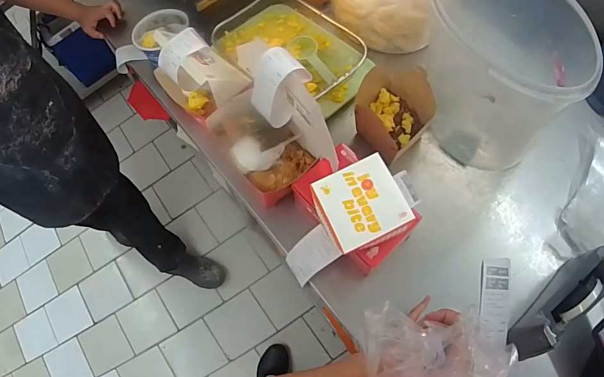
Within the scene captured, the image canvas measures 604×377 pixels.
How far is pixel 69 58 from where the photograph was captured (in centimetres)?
149.6

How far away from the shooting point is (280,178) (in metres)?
0.61

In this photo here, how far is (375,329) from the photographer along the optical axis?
1.225 ft

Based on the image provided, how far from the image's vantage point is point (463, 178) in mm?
651

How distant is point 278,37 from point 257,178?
1.115 ft

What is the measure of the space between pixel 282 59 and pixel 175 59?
0.20m

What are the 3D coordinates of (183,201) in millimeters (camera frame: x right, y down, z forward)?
(-468, 53, 1519)

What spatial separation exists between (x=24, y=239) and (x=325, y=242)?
155.4 centimetres

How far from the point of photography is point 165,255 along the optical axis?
1.28 meters

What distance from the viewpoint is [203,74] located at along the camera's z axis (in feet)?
1.96

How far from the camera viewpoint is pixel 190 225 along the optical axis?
1.50 metres

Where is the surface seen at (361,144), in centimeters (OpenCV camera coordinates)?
(10.7, -7.4, 68.9)

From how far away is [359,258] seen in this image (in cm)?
55.0

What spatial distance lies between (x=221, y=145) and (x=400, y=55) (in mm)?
411

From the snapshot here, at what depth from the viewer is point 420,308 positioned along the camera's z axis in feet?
1.69

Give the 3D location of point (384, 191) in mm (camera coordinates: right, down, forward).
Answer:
(113, 5, 527)

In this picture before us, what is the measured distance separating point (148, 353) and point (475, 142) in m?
1.24

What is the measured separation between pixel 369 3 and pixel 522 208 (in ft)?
1.51
